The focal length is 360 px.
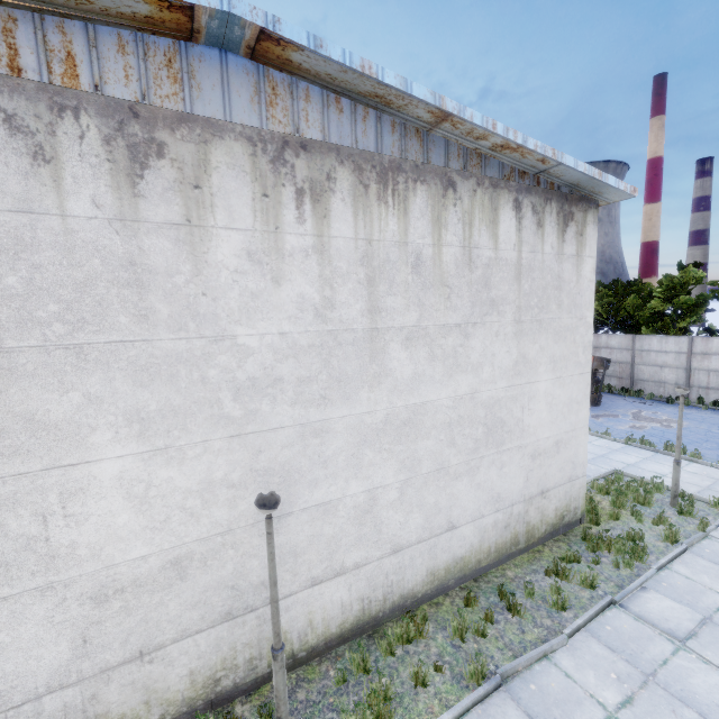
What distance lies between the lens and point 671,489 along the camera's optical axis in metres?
9.91

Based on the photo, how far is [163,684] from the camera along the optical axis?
4.78 metres

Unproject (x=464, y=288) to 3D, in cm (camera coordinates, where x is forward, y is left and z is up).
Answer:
(665, -194, 132)

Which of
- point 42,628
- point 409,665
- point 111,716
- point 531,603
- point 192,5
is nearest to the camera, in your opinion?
point 192,5

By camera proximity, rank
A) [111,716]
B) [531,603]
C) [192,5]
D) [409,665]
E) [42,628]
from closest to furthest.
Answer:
[192,5]
[42,628]
[111,716]
[409,665]
[531,603]

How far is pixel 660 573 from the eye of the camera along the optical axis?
746cm

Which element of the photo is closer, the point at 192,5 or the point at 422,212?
the point at 192,5

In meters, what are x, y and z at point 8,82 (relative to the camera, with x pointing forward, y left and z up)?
(3.57, 3.49, 2.75)

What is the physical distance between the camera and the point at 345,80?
4859 mm

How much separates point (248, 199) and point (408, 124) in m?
2.98

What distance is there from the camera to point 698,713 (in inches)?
192

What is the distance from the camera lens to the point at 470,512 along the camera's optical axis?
23.8 ft

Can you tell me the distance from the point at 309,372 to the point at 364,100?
4064 mm

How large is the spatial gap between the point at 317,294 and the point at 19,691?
5826mm

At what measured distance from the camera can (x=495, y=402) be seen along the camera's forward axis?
7332 mm

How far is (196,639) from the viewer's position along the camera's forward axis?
16.2 feet

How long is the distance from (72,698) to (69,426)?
3.31m

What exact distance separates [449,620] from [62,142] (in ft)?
29.2

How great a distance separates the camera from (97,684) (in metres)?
4.41

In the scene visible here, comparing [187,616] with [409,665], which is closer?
[187,616]

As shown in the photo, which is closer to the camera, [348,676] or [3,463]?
[3,463]

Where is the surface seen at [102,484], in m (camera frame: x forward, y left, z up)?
(4.25, 3.03, -1.48)

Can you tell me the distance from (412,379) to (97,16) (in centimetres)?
593
